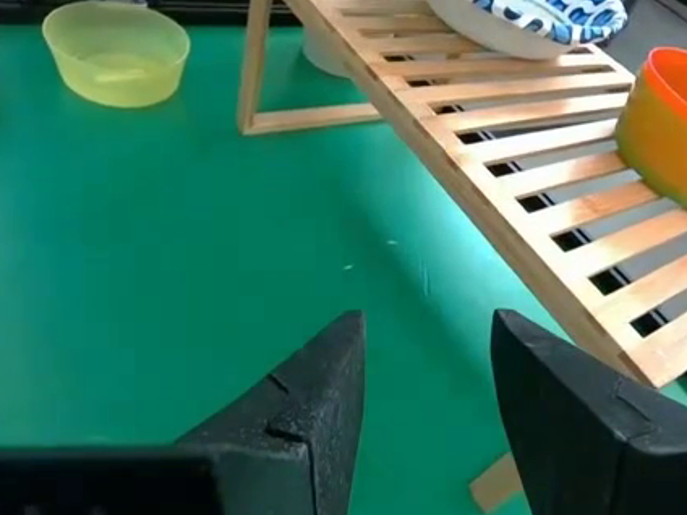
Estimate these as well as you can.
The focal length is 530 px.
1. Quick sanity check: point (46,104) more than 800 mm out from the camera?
nope
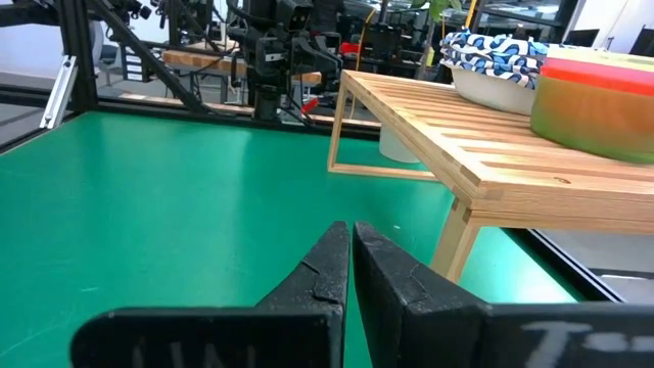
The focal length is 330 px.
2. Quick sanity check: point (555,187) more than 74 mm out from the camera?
yep
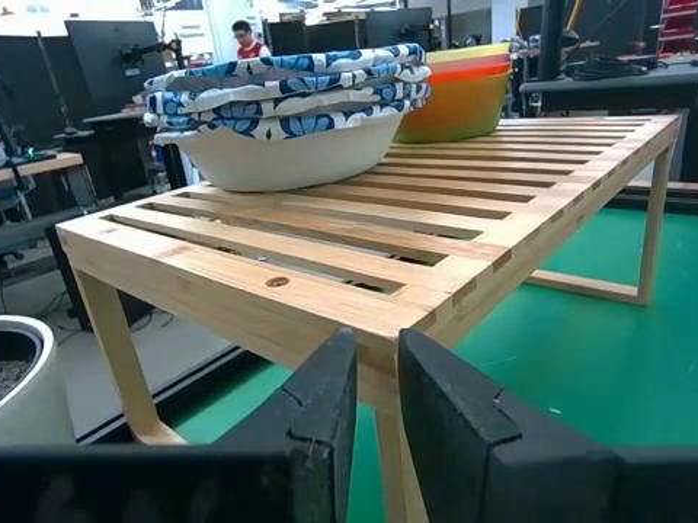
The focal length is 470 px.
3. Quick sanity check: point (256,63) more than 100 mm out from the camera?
yep
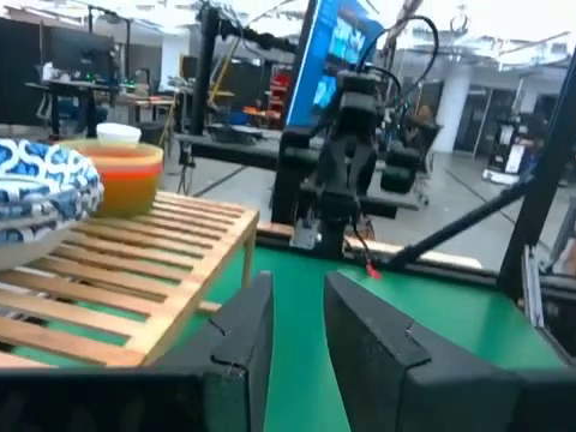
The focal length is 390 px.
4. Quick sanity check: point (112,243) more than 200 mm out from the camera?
yep
